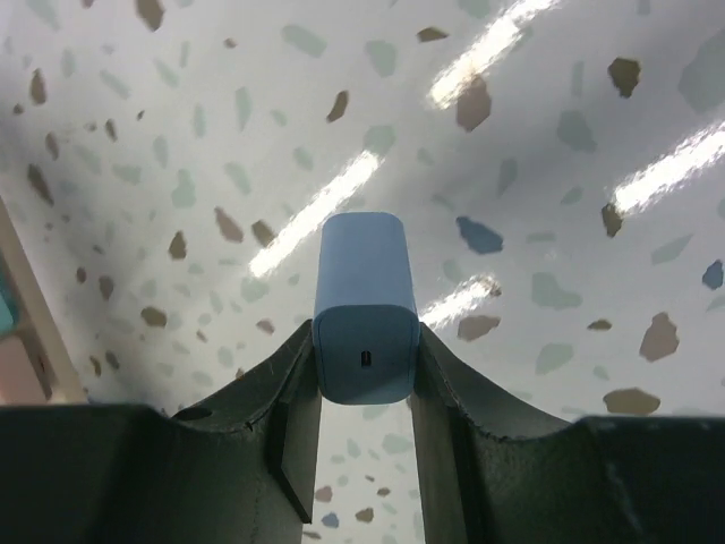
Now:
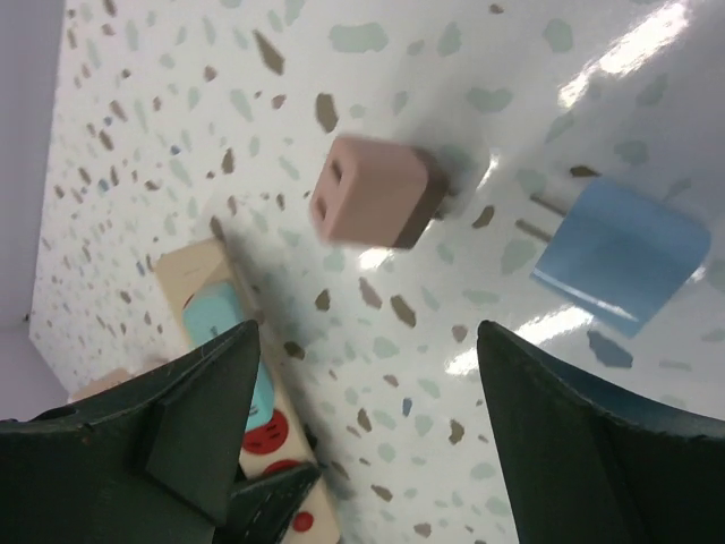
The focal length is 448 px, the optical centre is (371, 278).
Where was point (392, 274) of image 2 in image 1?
[251, 195]
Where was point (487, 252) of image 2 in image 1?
[347, 147]
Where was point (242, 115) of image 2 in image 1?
[46, 21]
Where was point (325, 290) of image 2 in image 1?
[179, 233]
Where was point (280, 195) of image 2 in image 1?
[109, 124]
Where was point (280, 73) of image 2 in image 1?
out of view
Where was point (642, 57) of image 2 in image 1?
out of view
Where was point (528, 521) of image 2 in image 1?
on the gripper
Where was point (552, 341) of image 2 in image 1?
[424, 238]
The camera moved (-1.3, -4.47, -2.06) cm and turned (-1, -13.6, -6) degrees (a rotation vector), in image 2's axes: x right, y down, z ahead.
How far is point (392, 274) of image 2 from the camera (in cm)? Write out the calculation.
Same point in image 1: (251, 195)
Lens distortion: small
Without the rotation = (251, 195) rotated by (1, 13.6, 6) degrees = (369, 183)
Disparity in y = 183 - 274 = -91 px
Pixels from centre = 183 - 278 = -95 px
Depth = (focal length × move down - pixels from centre × move ahead) / disparity = (448 × (-4.47) - (-95) × (-2.06)) / (-91) = (-2002.56 - 195.7) / (-91) = -2198.26 / (-91) = 24.2 cm
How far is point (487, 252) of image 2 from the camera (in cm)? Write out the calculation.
Same point in image 1: (347, 147)
Lens distortion: small
Without the rotation = (347, 147) rotated by (1, 13.6, 6) degrees = (469, 140)
Disparity in y = 140 - 252 = -112 px
Pixels from centre = 140 - 278 = -138 px
Depth = (focal length × move down - pixels from centre × move ahead) / disparity = (448 × (-4.47) - (-138) × (-2.06)) / (-112) = (-2002.56 - 284.28) / (-112) = -2286.84 / (-112) = 20.4 cm
